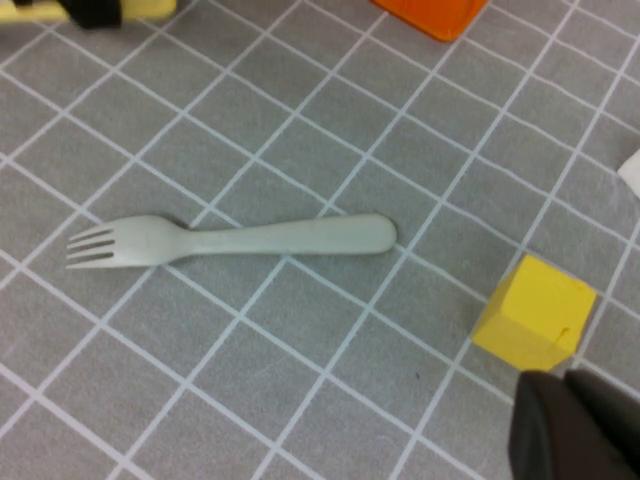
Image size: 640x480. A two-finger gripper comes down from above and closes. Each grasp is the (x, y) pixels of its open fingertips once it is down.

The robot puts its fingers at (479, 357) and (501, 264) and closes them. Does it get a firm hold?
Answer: Yes

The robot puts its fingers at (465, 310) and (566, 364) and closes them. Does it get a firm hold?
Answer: Yes

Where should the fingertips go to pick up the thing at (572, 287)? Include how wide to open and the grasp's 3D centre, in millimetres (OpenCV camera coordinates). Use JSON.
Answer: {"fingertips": [[466, 292], [578, 355]], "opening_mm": 58, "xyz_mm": [95, 33, 286]}

